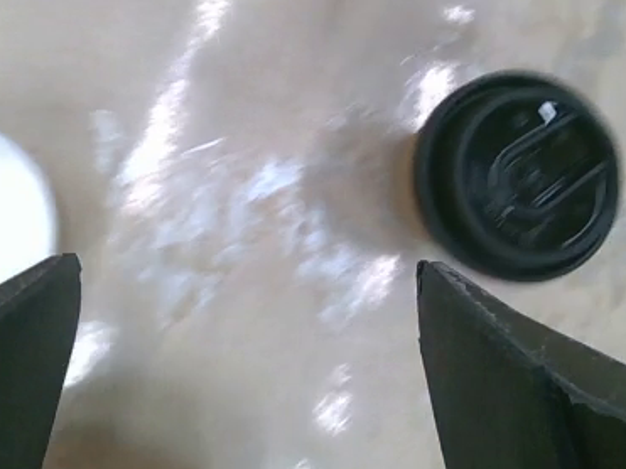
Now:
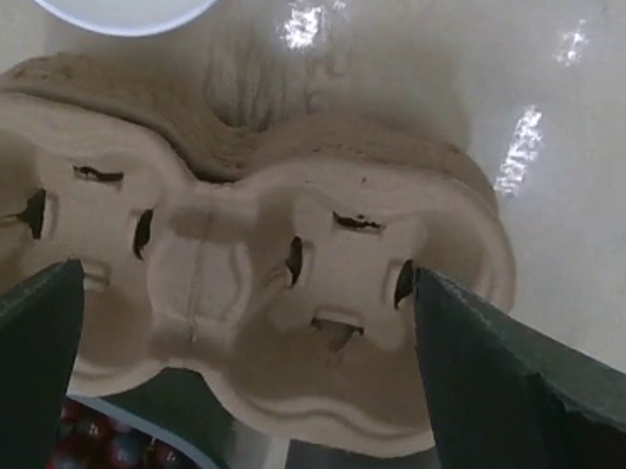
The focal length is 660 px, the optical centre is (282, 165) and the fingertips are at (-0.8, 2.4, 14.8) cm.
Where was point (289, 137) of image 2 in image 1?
[58, 449]
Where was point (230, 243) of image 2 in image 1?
out of view
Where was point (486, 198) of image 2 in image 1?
out of view
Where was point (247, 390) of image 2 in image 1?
out of view
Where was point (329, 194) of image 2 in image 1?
out of view
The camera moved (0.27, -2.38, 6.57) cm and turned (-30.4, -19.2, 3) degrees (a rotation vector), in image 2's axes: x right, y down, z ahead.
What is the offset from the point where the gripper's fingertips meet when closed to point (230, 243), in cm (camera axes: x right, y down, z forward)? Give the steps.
Same point in image 1: out of view, so can't triangulate
Depth by eye ≈ 22.9 cm
Right of the camera = (x - centre x) · depth / focal length = (230 - 282) · 22.9 / 660 = -1.8 cm
Down from the camera = (y - centre y) · depth / focal length = (243 - 165) · 22.9 / 660 = 2.7 cm
Offset = (right, down, depth) - fingertips = (-1.8, 2.7, 22.9) - (-0.8, 2.4, 14.8) = (-1.0, 0.3, 8.1) cm
Between the fingers? no
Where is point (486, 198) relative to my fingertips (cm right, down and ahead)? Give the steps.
Same point in image 1: out of view, so can't triangulate
Depth by eye ≈ 24.0 cm
Right of the camera = (x - centre x) · depth / focal length = (486 - 282) · 24.0 / 660 = 7.4 cm
Down from the camera = (y - centre y) · depth / focal length = (198 - 165) · 24.0 / 660 = 1.2 cm
Offset = (right, down, depth) - fingertips = (7.4, 1.2, 24.0) - (-0.8, 2.4, 14.8) = (8.2, -1.2, 9.2) cm
Between the fingers? no
